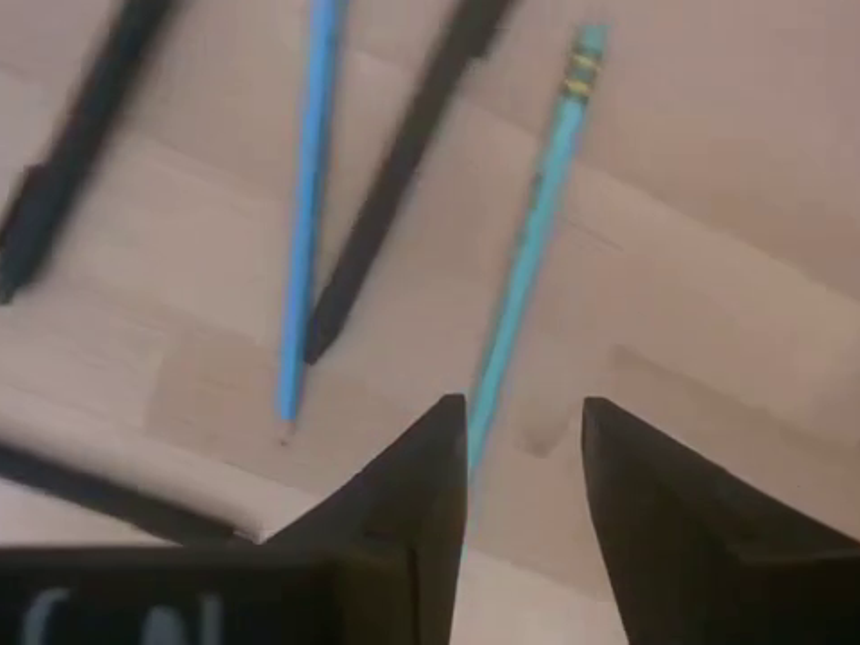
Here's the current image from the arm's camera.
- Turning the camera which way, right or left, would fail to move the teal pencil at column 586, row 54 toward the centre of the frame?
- Left.
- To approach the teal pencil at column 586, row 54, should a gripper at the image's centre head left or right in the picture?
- Right.
